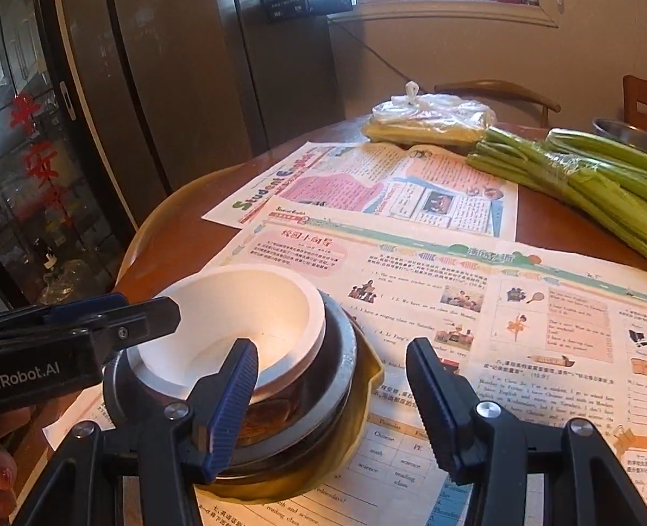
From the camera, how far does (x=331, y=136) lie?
1.971 feet

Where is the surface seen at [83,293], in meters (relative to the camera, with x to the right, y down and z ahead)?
(-1.010, 0.129, 1.135)

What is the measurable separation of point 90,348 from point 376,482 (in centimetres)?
16.2

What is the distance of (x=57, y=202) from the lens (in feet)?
3.94

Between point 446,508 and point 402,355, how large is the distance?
0.372 feet

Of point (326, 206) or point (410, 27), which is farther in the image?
point (410, 27)

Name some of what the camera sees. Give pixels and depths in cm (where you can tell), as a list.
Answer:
- metal dish (337, 368): 15.3 cm
- white bowl (234, 319): 21.0 cm
- metal bowl (633, 137)
- yellow plate (359, 428): 14.2 cm

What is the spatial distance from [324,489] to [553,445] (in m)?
0.14

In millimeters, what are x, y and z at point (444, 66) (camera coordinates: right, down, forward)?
(465, -768, 1075)

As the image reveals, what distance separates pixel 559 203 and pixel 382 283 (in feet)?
0.87

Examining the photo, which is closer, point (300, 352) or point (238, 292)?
point (300, 352)

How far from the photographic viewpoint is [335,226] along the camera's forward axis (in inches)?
14.08

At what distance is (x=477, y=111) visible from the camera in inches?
19.61

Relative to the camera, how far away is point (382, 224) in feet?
1.15

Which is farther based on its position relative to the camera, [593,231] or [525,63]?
[525,63]

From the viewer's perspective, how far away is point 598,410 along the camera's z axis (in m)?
0.15

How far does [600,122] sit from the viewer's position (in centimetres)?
39.7

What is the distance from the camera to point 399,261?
30.3 cm
